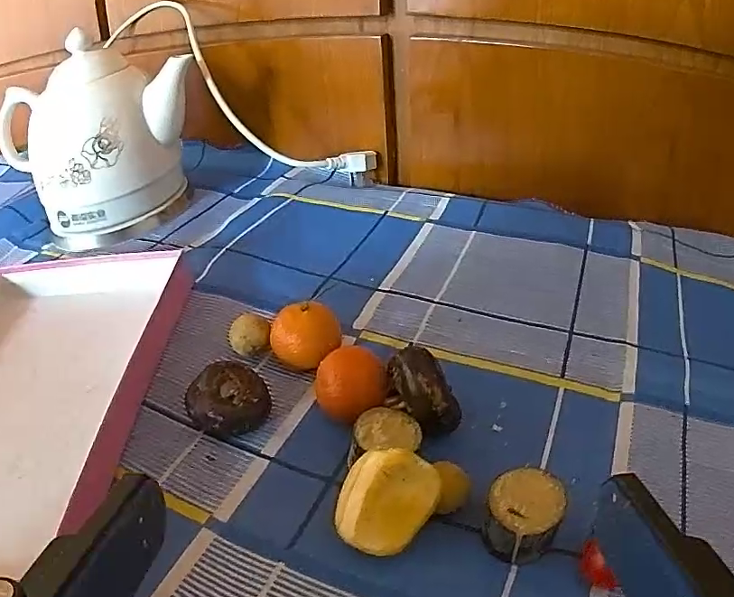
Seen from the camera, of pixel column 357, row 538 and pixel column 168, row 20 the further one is pixel column 168, row 20.
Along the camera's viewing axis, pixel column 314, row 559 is 8.8 inches out.
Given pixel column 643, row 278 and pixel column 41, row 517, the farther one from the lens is pixel column 643, row 278.
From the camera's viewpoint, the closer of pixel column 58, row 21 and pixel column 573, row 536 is pixel column 573, row 536.
